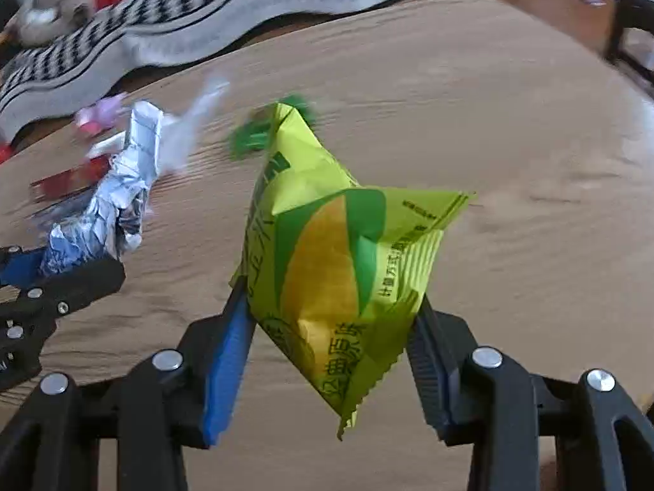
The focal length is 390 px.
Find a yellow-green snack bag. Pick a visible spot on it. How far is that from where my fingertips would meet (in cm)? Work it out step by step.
Where the fingertips would meet: pixel (330, 296), depth: about 12.9 cm
Yellow-green snack bag: pixel (337, 259), depth: about 9.6 cm
Forward = object depth - fingertip depth = 9.6 - 12.9 = -3.3 cm
Right of the fingertips: about 0.2 cm
Down from the fingertips: about -1.9 cm
Distance = sqrt(forward^2 + right^2 + down^2) = sqrt((-3.3)^2 + 0.2^2 + (-1.9)^2) = 3.8 cm
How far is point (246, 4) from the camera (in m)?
0.88
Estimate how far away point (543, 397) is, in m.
0.07
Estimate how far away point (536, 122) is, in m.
0.28
